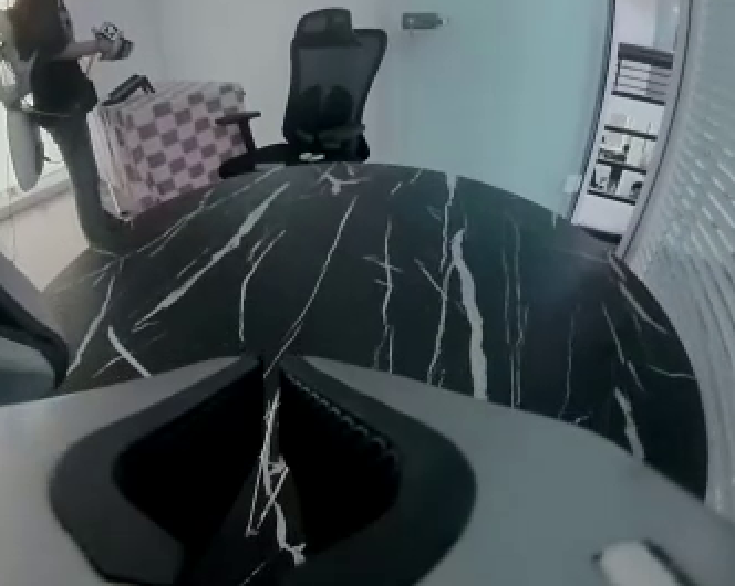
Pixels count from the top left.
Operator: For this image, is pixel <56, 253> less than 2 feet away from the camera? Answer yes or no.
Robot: no
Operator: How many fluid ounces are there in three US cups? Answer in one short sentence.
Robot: Three US cups hold 24 US fluid ounces.
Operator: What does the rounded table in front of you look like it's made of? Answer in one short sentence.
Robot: It looks like black marble, or a surface made to imitate it.
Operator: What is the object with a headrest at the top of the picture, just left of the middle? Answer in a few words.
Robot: A black office chair
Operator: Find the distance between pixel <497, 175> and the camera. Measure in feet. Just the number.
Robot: 5.4
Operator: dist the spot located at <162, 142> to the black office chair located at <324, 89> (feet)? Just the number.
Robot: 2.6
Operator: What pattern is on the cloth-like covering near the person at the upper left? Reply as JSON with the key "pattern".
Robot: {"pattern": "checked"}
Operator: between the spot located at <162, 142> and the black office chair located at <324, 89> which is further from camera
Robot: black office chair
